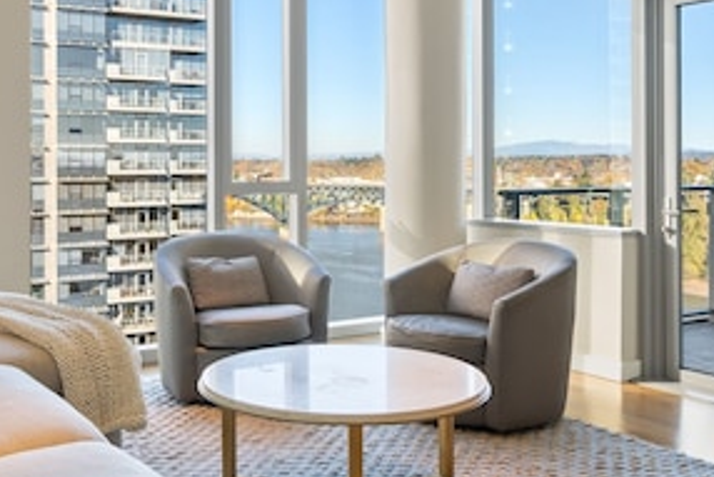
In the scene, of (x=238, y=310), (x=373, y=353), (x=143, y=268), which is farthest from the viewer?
(x=143, y=268)

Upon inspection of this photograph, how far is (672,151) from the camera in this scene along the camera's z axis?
499 cm

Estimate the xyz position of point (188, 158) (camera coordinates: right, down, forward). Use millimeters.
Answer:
(-1023, -483, 5377)

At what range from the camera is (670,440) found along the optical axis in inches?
158

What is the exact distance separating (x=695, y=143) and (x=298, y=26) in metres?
2.38

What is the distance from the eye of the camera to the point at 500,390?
390 centimetres

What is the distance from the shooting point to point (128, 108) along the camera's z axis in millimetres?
5114

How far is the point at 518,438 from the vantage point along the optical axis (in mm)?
3922

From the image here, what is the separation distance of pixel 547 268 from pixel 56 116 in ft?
8.78

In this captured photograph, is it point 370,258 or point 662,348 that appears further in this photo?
point 370,258

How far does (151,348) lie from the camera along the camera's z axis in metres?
5.30

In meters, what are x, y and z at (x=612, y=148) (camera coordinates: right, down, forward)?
(1.43, -0.52, 5.31)

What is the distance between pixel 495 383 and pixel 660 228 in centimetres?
171

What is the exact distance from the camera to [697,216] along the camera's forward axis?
16.2 feet

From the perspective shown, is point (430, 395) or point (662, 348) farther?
point (662, 348)

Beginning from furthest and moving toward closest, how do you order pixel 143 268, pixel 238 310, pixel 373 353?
pixel 143 268
pixel 238 310
pixel 373 353

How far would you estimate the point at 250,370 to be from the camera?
3.18 meters

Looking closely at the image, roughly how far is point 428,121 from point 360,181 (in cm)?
72

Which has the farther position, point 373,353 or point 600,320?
point 600,320

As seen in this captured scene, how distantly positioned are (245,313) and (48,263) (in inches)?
51.0

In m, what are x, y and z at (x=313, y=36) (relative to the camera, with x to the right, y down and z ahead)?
(-0.28, -1.30, 5.72)

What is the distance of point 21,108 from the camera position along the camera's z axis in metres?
4.41

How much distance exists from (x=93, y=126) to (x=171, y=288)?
1299 millimetres
